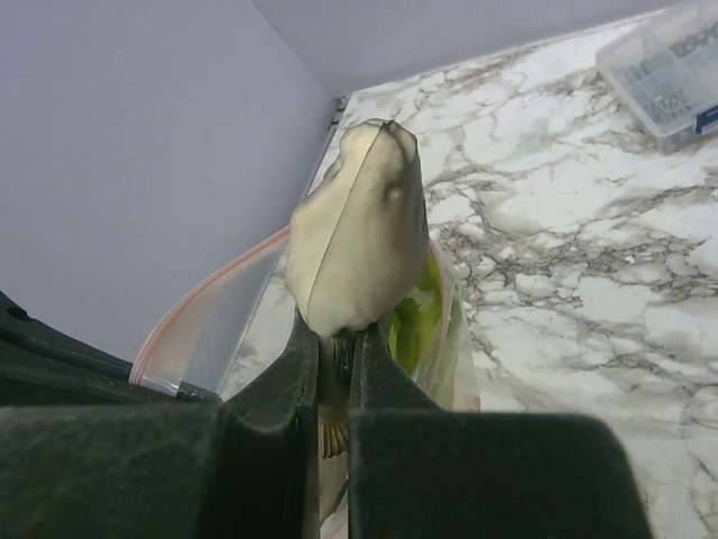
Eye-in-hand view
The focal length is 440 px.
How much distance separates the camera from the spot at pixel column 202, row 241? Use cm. ~63.3 cm.
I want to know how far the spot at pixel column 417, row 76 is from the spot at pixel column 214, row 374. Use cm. ~54.6 cm.
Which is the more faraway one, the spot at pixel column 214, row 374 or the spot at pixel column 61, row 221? The spot at pixel column 214, row 374.
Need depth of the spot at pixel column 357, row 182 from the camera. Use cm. ~10.6 cm.
